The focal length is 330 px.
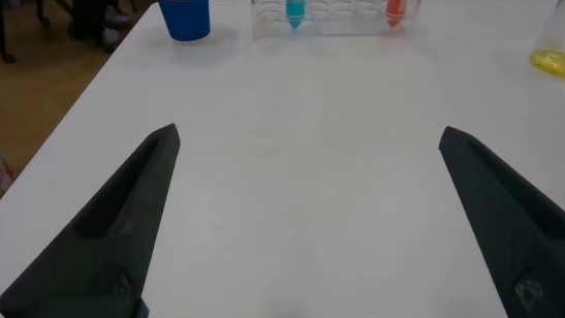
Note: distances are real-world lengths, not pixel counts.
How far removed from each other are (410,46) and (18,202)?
0.489 m

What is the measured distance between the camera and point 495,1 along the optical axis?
1.928 ft

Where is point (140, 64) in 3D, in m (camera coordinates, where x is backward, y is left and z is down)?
(-0.438, 0.188, -0.125)

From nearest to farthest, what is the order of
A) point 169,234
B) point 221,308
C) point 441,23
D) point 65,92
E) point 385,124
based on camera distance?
point 221,308
point 169,234
point 385,124
point 441,23
point 65,92

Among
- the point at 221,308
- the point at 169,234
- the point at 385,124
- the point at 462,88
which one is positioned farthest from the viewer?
the point at 462,88

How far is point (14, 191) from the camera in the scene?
0.289m

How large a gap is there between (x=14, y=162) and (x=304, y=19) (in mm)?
1418

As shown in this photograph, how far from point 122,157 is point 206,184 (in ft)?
0.303

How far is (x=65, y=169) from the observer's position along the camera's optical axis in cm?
30.7

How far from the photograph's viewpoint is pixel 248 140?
0.331 metres

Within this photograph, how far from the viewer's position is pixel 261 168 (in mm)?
305

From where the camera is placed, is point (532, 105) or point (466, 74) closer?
point (532, 105)

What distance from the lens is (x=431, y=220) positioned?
264 mm

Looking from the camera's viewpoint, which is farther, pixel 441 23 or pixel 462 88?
pixel 441 23

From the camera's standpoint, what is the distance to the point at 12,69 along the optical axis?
1850 mm

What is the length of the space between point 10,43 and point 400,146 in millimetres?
2639

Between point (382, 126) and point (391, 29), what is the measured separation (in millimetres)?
239

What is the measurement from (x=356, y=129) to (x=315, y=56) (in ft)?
0.519

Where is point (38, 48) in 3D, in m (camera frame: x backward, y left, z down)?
(-2.027, 1.506, -0.687)

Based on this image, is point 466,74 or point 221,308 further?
point 466,74

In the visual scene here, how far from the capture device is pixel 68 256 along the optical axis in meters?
0.076

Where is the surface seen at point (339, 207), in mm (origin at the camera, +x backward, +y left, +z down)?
(-274, -46, 39)

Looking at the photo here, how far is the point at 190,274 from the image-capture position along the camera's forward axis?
235mm
